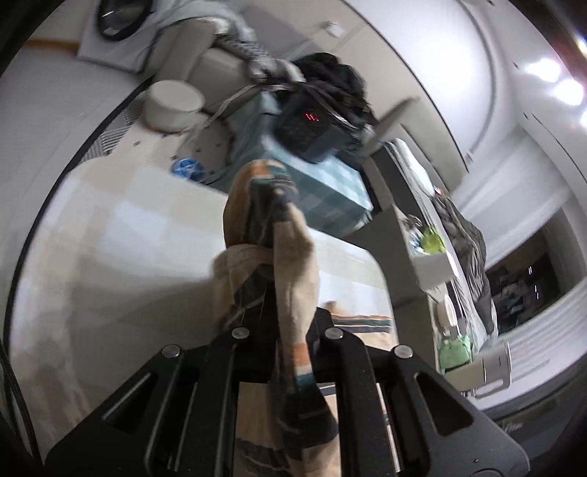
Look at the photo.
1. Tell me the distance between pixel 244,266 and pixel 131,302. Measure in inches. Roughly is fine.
7
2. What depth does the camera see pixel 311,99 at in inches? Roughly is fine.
30
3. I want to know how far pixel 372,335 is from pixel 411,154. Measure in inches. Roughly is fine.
110
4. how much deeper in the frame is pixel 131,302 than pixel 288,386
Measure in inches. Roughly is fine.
6
